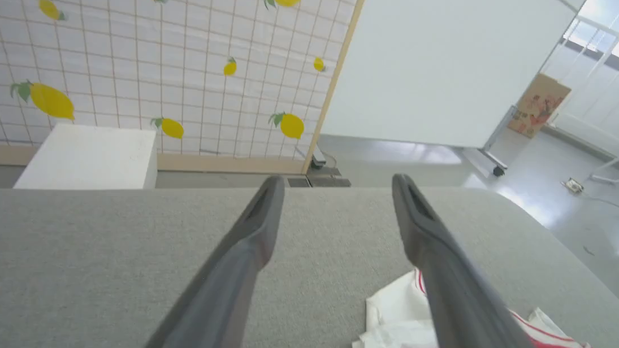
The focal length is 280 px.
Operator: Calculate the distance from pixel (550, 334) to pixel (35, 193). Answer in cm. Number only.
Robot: 61.4
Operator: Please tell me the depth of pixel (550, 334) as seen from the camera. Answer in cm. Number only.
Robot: 31.5
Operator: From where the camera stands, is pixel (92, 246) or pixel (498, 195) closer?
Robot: pixel (92, 246)
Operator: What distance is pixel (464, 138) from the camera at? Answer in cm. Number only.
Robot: 149.8
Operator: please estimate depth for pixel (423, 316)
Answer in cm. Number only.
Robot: 28.7
